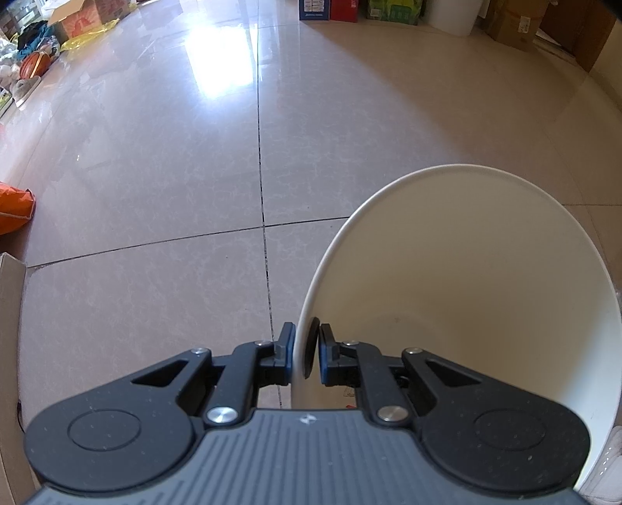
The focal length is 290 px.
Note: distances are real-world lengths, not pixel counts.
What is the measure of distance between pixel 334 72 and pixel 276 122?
24.9cm

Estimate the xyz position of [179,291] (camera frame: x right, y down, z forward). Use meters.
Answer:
(-0.202, 0.045, 0.422)

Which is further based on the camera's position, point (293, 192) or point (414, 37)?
point (414, 37)

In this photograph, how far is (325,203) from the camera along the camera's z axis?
476 mm

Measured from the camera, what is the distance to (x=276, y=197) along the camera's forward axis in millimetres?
481

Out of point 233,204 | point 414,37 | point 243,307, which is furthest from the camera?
point 414,37

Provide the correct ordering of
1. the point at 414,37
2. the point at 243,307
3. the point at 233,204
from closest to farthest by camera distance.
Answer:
the point at 243,307 → the point at 233,204 → the point at 414,37

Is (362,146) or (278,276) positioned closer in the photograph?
(278,276)

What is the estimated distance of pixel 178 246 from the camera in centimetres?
45.0

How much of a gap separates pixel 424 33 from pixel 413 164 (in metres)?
0.734

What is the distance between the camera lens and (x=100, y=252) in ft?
1.476

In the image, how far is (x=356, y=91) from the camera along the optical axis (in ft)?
1.942

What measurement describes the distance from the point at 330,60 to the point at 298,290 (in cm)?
63.8

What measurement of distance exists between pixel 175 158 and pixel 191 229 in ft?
0.601

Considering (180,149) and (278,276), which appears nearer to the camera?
(278,276)

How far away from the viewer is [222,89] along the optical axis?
23.75 inches

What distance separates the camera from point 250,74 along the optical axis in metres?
0.625

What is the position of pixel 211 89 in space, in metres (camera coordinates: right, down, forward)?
(-0.244, -0.435, 0.605)

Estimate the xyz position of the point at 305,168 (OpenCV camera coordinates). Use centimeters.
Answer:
(-0.5, -17.0, 50.4)

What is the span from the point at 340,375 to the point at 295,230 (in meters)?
0.375

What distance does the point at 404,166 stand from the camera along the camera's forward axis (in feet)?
1.662

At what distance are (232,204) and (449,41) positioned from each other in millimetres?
1014

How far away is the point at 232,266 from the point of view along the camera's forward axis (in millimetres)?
437
